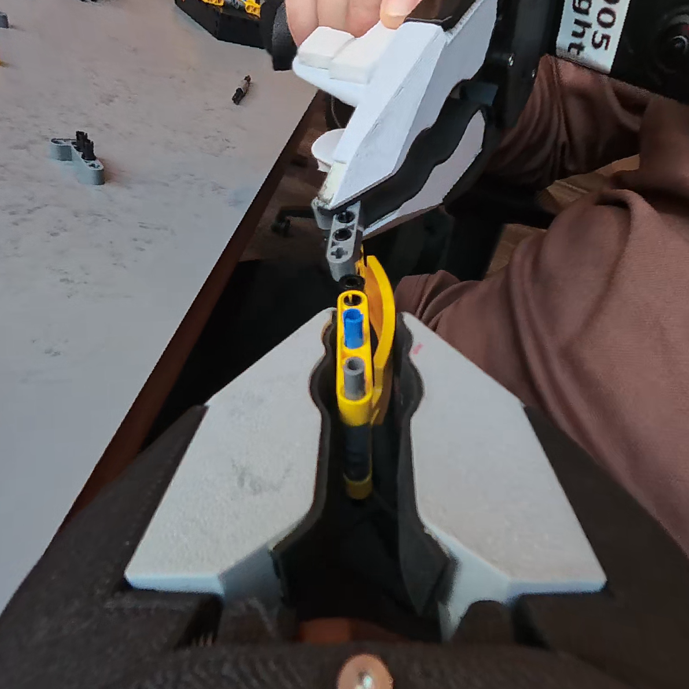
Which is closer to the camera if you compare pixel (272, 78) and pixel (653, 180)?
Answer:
Pixel (653, 180).
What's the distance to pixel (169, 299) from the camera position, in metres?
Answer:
0.192 m.
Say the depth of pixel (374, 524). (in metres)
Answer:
0.235 m.
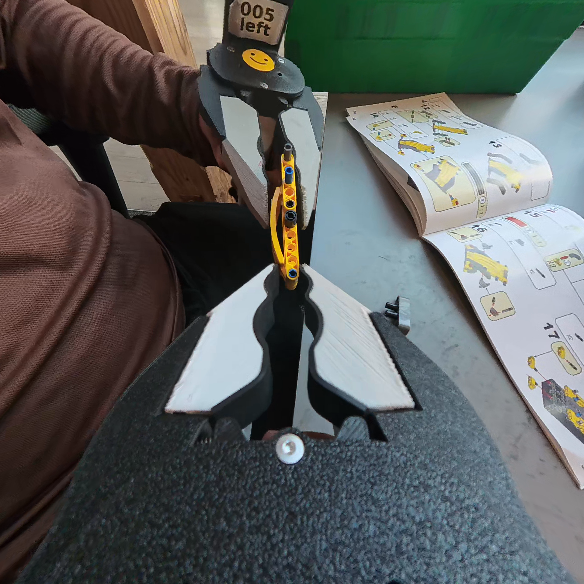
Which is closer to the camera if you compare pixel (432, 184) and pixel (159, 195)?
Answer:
Pixel (432, 184).
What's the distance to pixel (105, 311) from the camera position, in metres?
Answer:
0.194 m.
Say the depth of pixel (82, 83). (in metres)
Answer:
0.261 m.
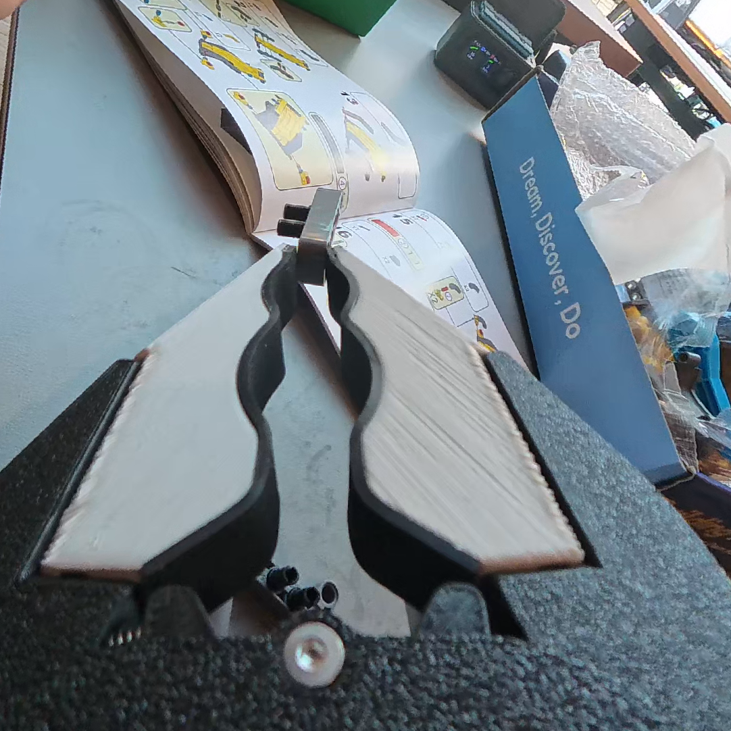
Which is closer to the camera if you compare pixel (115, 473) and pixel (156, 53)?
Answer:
Pixel (115, 473).
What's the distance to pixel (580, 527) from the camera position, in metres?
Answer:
0.074 m.
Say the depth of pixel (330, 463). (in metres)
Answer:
0.197 m.
